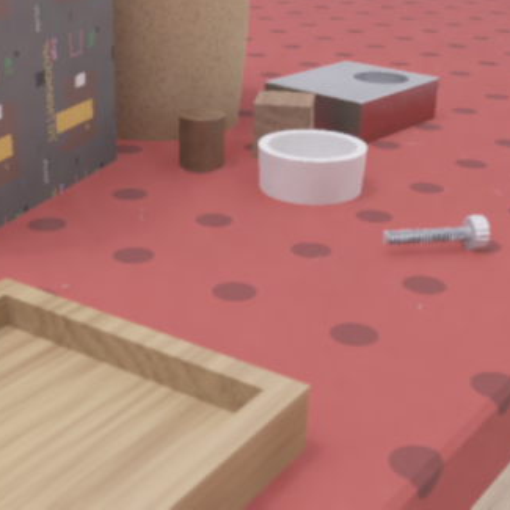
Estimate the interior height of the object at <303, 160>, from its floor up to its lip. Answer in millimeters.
13 millimetres

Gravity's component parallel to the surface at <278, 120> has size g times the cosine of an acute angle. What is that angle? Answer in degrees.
0°

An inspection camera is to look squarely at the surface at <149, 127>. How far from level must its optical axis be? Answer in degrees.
6°

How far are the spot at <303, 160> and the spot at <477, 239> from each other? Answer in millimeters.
74 millimetres

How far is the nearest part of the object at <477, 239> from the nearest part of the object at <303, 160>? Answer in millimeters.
47 millimetres

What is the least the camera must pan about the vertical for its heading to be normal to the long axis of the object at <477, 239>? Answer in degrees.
12°

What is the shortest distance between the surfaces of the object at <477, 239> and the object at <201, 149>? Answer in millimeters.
103 millimetres

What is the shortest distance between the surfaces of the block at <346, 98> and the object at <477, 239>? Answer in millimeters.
116 millimetres

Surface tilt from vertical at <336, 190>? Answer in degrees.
4°

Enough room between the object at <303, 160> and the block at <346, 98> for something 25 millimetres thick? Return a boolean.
true

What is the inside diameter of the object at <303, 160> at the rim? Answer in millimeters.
36 millimetres

